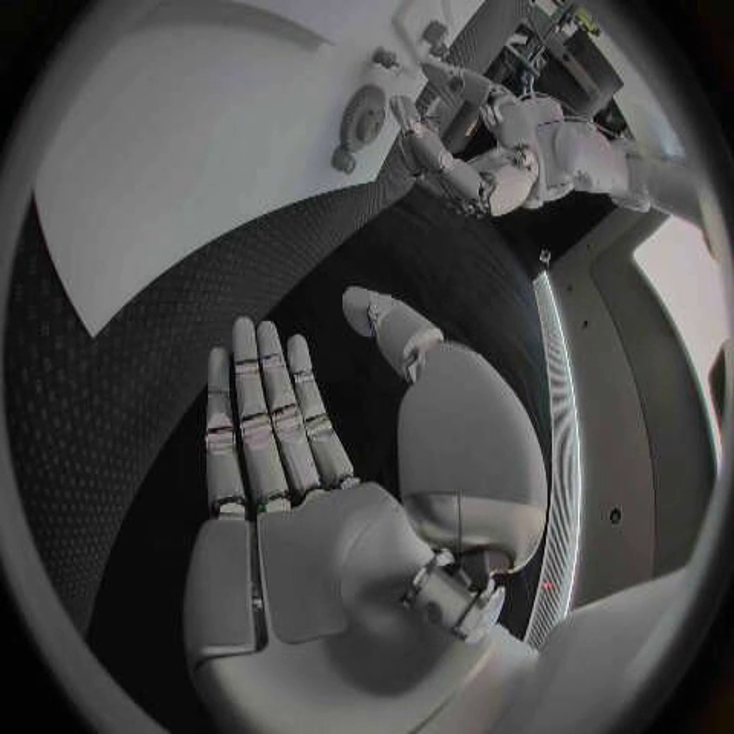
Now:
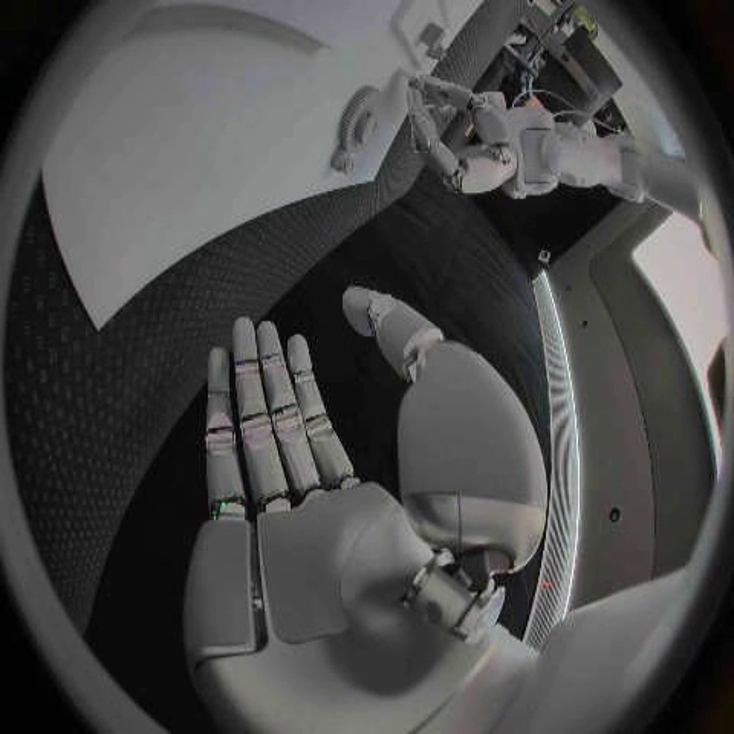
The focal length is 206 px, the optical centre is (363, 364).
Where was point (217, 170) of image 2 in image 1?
[215, 171]
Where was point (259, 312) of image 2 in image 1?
[258, 314]
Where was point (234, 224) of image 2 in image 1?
[233, 225]
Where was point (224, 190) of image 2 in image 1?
[221, 191]
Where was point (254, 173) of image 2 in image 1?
[253, 174]
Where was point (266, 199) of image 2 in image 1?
[266, 200]
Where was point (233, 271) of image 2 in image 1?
[232, 273]
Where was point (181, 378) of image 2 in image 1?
[179, 381]
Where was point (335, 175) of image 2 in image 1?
[336, 174]
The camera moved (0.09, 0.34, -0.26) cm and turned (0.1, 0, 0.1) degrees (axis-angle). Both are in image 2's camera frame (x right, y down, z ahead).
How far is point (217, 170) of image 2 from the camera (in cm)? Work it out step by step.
In image 1: (215, 171)
Lens distortion: too large to triangulate
Depth by eye ≈ 8.2 cm
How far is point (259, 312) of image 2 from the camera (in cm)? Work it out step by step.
In image 1: (258, 314)
Lens distortion: too large to triangulate
Depth by eye ≈ 25.7 cm
